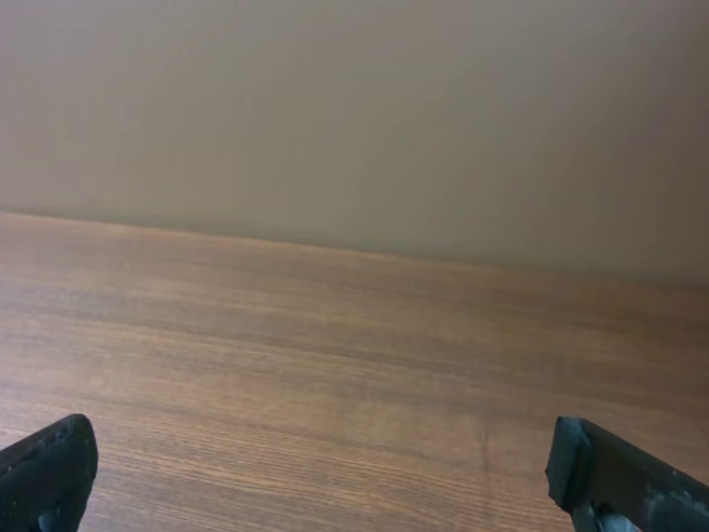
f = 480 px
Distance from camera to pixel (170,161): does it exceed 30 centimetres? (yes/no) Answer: Yes
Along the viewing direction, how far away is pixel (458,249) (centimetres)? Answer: 64.3 centimetres
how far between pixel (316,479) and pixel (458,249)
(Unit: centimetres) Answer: 40.5 centimetres
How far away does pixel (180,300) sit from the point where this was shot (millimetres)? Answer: 491 millimetres
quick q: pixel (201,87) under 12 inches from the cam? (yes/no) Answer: No
